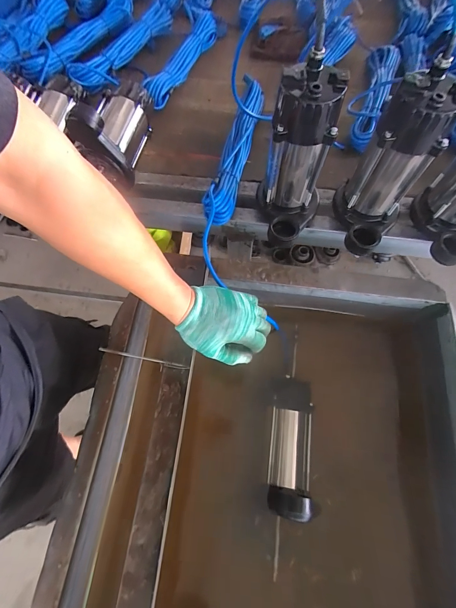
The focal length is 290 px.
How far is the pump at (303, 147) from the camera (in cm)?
47.2
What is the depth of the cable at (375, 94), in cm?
67.0
